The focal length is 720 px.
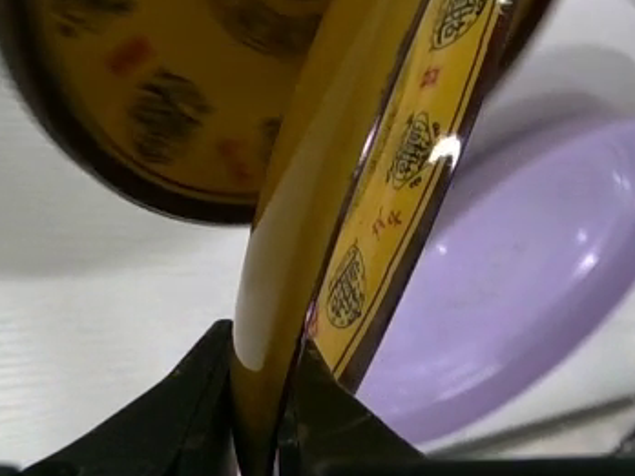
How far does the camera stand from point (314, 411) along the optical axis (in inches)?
3.71

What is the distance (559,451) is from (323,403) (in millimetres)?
616

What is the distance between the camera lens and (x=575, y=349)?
15.86 inches

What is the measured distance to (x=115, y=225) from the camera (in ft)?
0.672

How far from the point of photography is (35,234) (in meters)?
0.192

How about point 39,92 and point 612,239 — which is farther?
point 612,239

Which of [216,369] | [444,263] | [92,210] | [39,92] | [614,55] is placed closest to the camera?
[216,369]

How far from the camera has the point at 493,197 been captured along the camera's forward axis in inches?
11.59

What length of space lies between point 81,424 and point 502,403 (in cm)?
24.0

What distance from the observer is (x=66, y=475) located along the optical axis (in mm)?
69

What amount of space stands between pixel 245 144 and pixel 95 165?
44 mm

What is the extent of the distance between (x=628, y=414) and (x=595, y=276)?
375 mm

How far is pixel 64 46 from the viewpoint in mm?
144

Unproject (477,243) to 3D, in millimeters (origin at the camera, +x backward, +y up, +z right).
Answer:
(-313, -2, 69)

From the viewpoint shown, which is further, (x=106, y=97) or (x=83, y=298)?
(x=83, y=298)

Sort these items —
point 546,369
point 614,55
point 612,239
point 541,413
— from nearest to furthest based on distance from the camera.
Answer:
point 614,55 → point 612,239 → point 546,369 → point 541,413

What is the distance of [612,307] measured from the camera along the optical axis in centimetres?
39.4

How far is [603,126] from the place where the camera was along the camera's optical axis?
267 millimetres

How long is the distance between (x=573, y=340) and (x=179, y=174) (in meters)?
0.294

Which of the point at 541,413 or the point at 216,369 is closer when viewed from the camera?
the point at 216,369

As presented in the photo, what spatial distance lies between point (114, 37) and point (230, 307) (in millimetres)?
126

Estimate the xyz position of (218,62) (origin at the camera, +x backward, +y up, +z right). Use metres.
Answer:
(-0.174, 0.043, -0.024)

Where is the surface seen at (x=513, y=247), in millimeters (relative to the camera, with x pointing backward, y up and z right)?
(-335, -4, 90)
